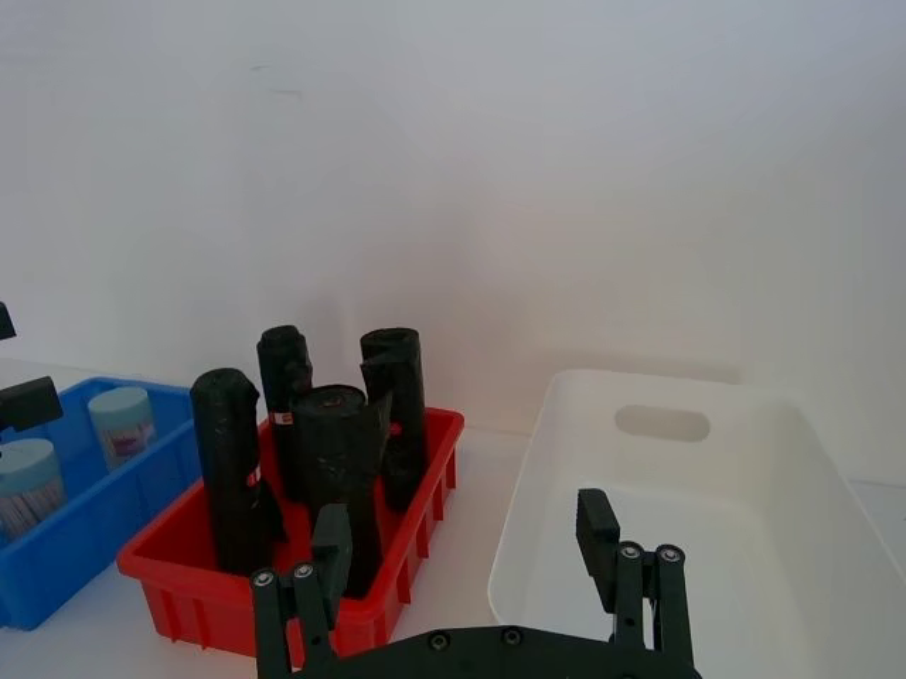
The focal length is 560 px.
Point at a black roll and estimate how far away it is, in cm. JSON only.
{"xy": [391, 350], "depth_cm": 43.1}
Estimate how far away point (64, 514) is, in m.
0.390
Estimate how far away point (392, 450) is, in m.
0.463
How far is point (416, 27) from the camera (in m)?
0.495
